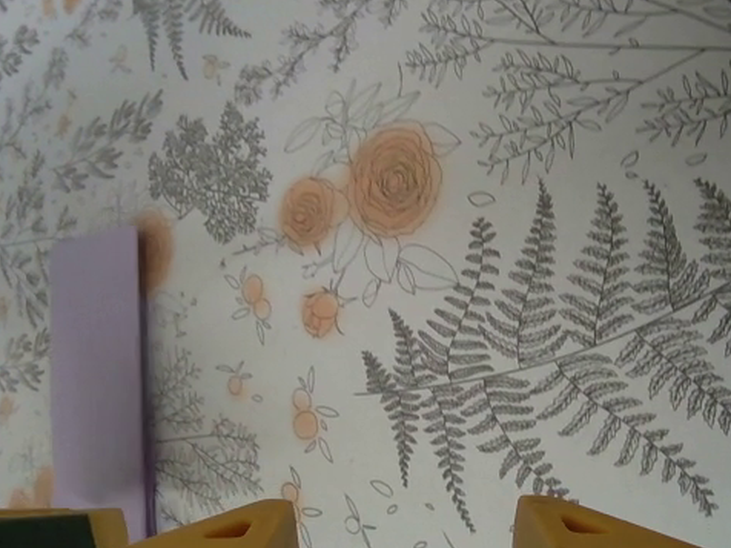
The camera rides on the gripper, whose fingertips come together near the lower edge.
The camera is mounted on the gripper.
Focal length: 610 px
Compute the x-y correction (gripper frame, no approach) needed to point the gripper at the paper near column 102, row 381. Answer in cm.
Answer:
15.9 cm left, 10.2 cm down.
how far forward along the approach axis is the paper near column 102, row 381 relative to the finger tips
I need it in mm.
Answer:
200 mm.
